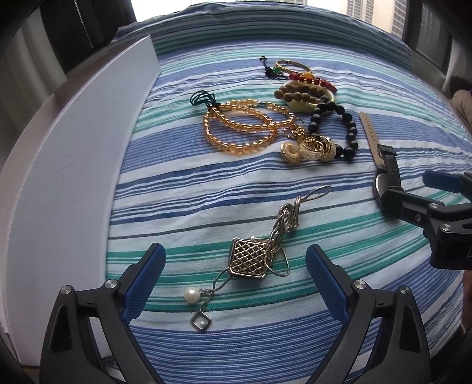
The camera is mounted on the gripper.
Could a parallel gripper set to 40 millimeters close around the lattice pendant?
Yes.
What's the depth to the lattice pendant? Measure in millimetres.
Its depth is about 113 millimeters.
